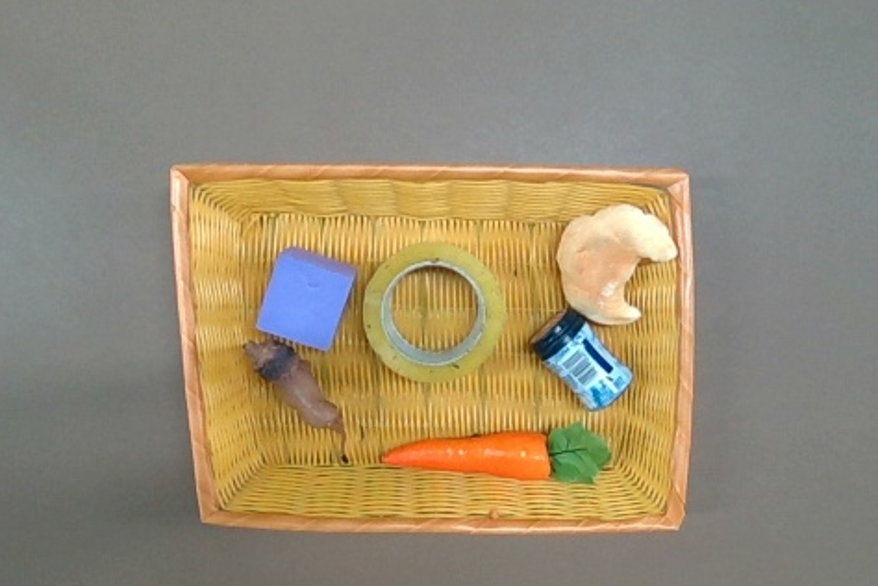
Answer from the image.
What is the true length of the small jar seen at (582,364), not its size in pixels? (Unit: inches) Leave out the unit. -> 3
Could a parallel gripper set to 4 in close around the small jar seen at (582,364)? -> Yes
